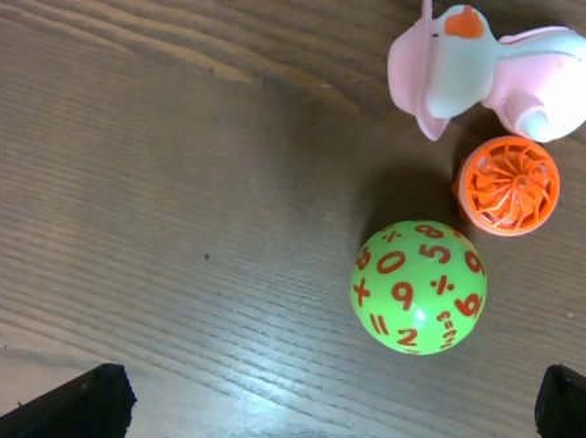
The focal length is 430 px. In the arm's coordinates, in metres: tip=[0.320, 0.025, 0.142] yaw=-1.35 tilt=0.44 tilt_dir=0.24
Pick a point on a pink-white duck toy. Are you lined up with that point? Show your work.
Pink-white duck toy: at (531, 74)
Where the gripper would land: (325, 292)
Gap right in the picture ~ 0.094 m
Gap up in the picture ~ 0.109 m
Picture right, in the arm's axes = (cos(yaw), sin(yaw)) = (cos(-1.35), sin(-1.35)) = (0.219, -0.976)
Picture up, in the arm's axes = (-sin(yaw), cos(yaw)) = (0.976, 0.219)
Move = gap right * picture right + gap up * picture up = 0.094 * (0.219, -0.976) + 0.109 * (0.976, 0.219) = (0.127, -0.068) m
New position = tip + move = (0.320, 0.025) + (0.127, -0.068) = (0.447, -0.043) m
Length of the move = sqrt(0.127**2 + (-0.068)**2) = 0.144 m
Lined up (within 0.02 m)? 0.144 >= 0.02, so no
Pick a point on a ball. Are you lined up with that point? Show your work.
Ball: at (418, 293)
Where the gripper would land: (325, 292)
Gap right in the picture ~ 0.040 m
Gap up in the picture ~ 0.009 m
Picture right, in the arm's axes = (cos(yaw), sin(yaw)) = (cos(-1.35), sin(-1.35)) = (0.219, -0.976)
Picture up, in the arm's axes = (-sin(yaw), cos(yaw)) = (0.976, 0.219)
Move = gap right * picture right + gap up * picture up = 0.040 * (0.219, -0.976) + 0.009 * (0.976, 0.219) = (0.018, -0.037) m
New position = tip + move = (0.320, 0.025) + (0.018, -0.037) = (0.338, -0.012) m
Length of the move = sqrt(0.018**2 + (-0.037)**2) = 0.041 m
Lined up (within 0.02 m)? 0.041 >= 0.02, so no
